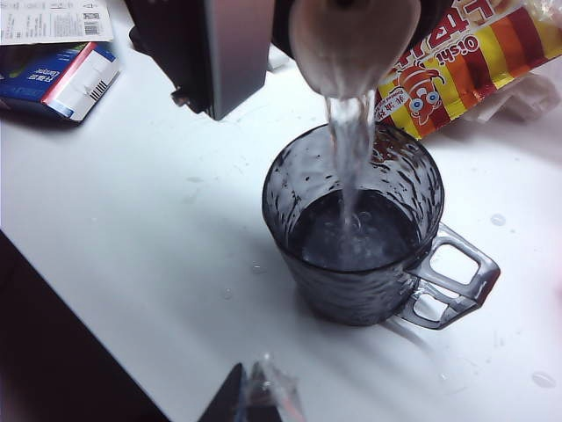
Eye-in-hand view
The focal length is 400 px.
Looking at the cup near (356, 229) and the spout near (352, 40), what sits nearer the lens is the spout.
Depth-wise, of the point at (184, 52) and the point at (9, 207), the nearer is the point at (184, 52).
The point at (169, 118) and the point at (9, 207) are 150 millimeters apart.
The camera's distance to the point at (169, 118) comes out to 346 millimeters.
